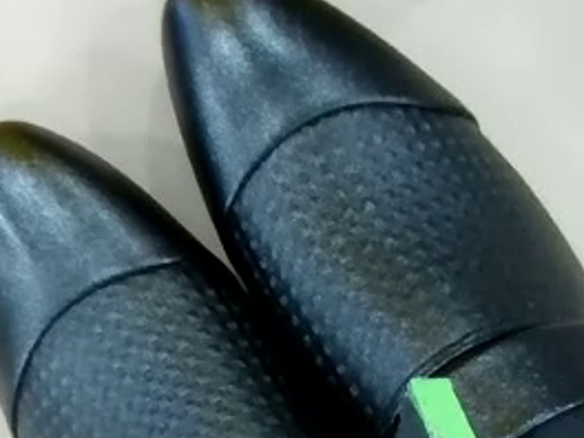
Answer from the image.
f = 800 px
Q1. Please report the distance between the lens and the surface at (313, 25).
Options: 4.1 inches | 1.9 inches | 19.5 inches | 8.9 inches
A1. 8.9 inches

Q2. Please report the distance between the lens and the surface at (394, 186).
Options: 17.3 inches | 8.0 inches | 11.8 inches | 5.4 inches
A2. 8.0 inches

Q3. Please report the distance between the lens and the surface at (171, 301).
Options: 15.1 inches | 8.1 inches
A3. 8.1 inches

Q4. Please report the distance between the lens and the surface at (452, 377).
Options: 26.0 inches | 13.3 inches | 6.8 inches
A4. 6.8 inches

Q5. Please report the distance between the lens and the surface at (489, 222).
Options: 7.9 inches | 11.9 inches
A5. 7.9 inches

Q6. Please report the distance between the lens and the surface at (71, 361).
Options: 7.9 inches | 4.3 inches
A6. 7.9 inches

